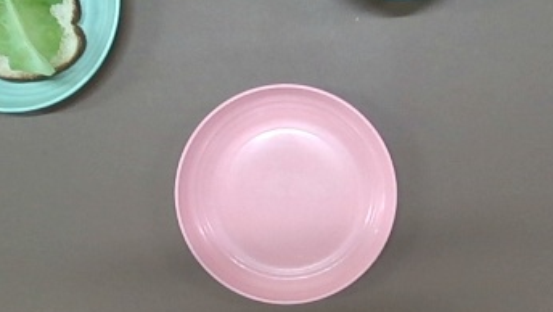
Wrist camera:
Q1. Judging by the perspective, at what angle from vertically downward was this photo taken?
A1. 4 degrees

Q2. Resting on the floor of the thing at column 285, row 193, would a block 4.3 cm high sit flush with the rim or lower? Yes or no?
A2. No

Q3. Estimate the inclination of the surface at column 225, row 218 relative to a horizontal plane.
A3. 15 degrees

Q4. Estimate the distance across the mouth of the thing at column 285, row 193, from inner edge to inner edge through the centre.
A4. 18.4 cm

